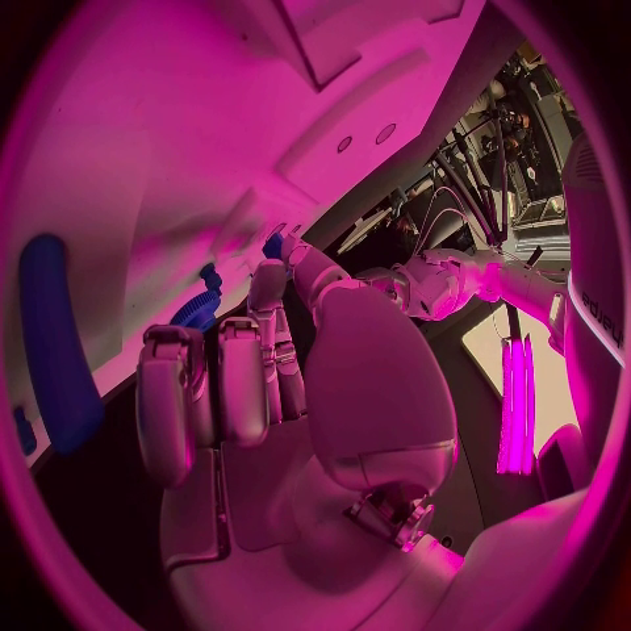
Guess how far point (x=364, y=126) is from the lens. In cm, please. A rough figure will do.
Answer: Approx. 9 centimeters.
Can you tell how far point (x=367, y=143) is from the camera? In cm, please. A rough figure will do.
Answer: Approx. 11 centimeters.
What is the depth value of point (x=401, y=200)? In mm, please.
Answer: Approx. 1037 millimeters.
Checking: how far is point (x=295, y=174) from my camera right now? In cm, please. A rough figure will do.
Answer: Approx. 10 centimeters.
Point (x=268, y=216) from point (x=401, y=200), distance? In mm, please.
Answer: Approx. 1271 millimeters.
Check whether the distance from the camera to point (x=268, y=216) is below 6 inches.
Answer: Yep.
